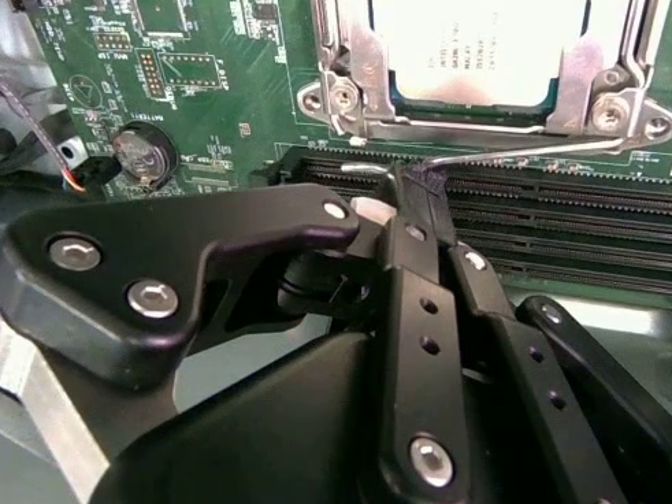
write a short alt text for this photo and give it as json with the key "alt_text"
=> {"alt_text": "a black robotic hand reaching over a green circuit board"}
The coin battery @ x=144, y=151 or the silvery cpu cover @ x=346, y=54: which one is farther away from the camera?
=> That would be the coin battery.
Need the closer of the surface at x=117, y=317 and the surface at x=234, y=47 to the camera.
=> The surface at x=117, y=317 is closer to the camera.
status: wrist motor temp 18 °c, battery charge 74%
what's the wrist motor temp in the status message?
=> 18 °c
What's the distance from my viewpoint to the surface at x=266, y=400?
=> I'd say 72 mm.
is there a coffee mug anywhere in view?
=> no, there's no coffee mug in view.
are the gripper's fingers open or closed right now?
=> the fingers look mostly closed, with their tips brought together near the metal lever.
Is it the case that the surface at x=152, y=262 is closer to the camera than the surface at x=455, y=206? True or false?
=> true
